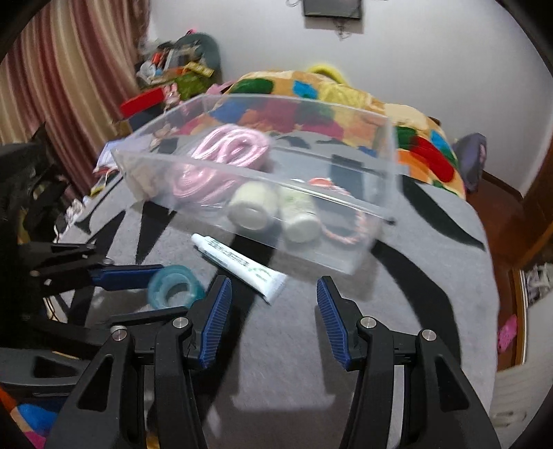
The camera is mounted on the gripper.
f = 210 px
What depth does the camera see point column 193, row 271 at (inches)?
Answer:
~6.4 inches
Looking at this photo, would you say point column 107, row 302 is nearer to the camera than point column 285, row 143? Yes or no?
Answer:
Yes
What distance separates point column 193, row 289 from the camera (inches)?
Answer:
~5.2 inches
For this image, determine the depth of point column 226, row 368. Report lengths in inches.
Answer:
~4.5 inches
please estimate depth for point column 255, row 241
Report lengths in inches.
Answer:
~6.9 inches
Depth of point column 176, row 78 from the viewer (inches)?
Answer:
~47.0 inches
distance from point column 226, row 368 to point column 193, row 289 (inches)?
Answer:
~2.2 inches
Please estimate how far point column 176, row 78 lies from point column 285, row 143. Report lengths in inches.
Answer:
~61.7 inches
